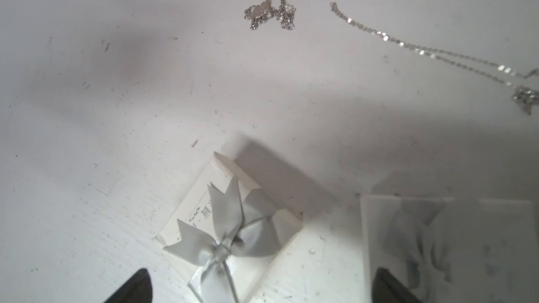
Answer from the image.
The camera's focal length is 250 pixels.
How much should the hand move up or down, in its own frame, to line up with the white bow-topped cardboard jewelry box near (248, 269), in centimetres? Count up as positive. -4.3
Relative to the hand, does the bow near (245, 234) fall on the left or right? left
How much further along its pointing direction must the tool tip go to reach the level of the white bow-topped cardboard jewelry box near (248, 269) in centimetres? 3.8
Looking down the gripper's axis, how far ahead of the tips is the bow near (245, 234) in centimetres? 4.8
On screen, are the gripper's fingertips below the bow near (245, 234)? yes
